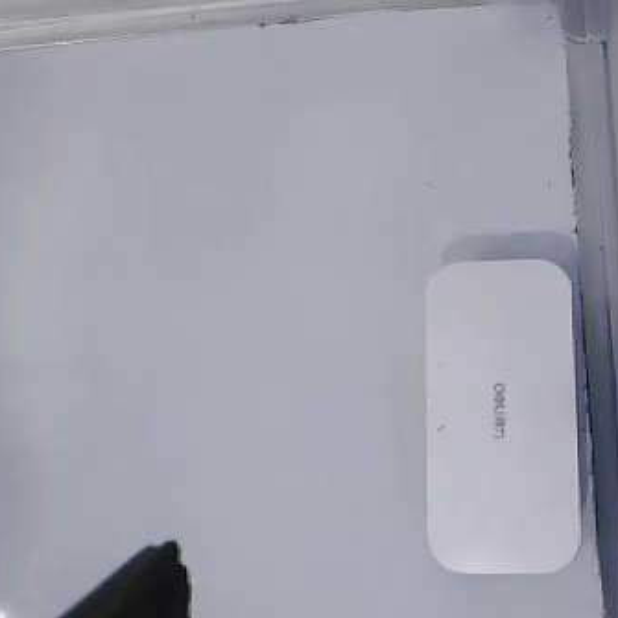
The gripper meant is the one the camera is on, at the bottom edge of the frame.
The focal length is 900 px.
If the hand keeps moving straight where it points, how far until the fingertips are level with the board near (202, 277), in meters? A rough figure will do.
0.32 m
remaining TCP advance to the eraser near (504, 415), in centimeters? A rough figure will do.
24 cm
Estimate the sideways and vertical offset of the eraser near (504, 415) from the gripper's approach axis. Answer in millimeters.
40 mm to the right, 85 mm down
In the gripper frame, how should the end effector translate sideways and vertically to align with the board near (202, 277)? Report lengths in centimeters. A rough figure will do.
10 cm to the left, 5 cm down
